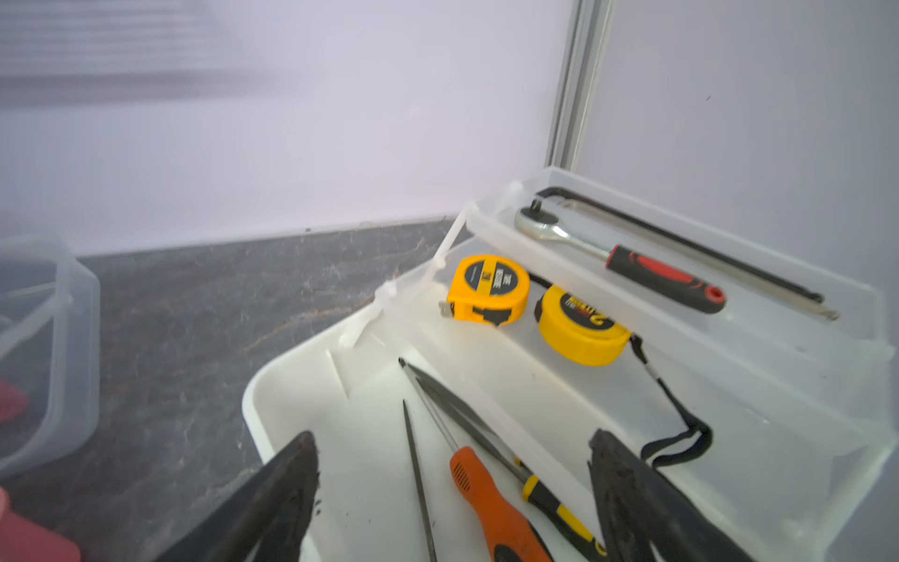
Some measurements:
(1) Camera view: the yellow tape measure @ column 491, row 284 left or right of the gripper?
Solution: right
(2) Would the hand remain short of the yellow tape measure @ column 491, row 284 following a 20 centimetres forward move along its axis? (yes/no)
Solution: no
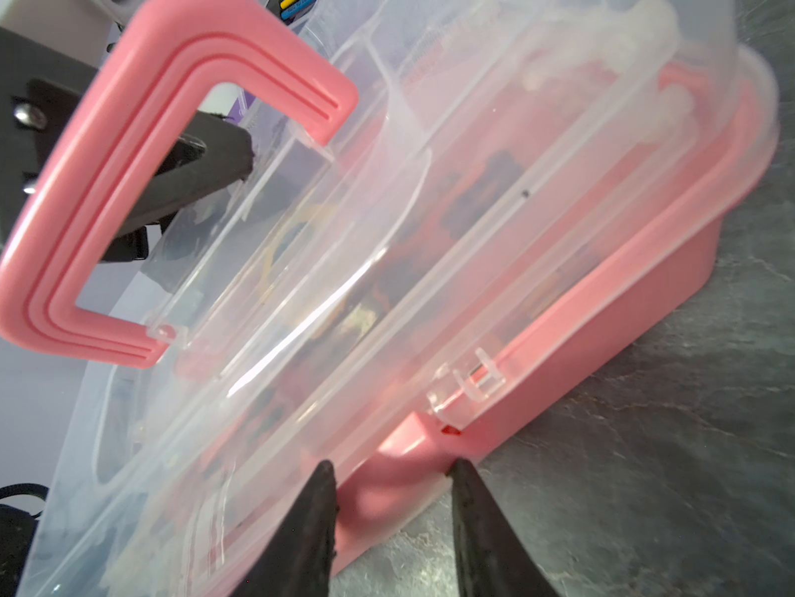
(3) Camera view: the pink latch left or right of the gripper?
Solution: left
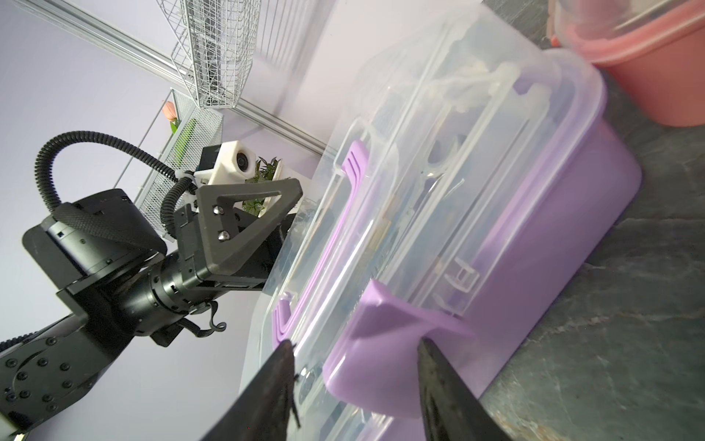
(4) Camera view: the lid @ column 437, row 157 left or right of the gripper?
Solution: right
